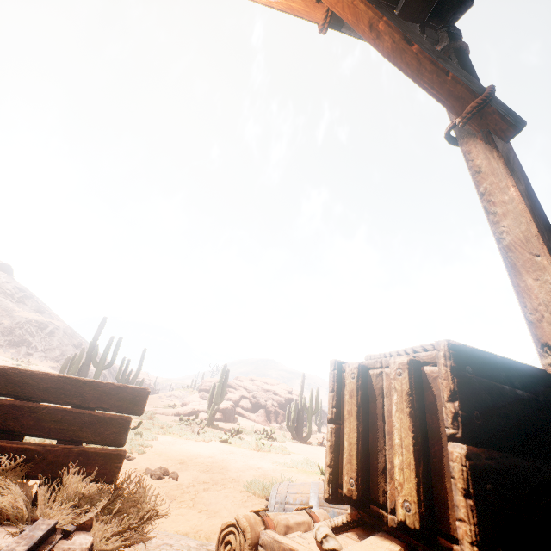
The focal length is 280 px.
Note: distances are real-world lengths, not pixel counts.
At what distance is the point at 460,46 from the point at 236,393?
98.9ft

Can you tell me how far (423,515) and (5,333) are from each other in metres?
53.1

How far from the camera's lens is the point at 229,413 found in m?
22.1

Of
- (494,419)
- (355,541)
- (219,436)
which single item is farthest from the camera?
(219,436)

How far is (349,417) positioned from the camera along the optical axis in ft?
3.84

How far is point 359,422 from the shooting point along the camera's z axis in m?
1.11

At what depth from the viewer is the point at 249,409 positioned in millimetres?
26781

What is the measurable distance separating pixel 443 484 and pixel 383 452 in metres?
0.24

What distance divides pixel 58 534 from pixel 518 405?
7.37 feet

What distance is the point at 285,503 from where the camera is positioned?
6.76 feet

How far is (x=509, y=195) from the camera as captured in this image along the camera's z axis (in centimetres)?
183

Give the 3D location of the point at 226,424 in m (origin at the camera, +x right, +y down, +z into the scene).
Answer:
(-3.61, 11.01, 20.42)

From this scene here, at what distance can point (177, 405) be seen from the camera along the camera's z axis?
88.7ft

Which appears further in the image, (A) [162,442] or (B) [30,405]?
(A) [162,442]

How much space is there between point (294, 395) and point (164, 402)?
1381 cm

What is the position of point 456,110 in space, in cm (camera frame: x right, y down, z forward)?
(142, -129, 216)

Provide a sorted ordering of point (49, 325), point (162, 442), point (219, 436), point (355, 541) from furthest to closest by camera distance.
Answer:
point (49, 325) > point (219, 436) > point (162, 442) > point (355, 541)

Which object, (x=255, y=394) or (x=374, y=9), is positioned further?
(x=255, y=394)

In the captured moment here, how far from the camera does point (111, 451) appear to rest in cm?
191

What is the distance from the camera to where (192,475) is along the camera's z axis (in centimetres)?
526

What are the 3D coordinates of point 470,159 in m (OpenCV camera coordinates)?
(1.54, -0.91, 2.18)

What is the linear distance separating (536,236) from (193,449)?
9.29 metres

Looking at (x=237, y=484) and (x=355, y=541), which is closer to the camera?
(x=355, y=541)
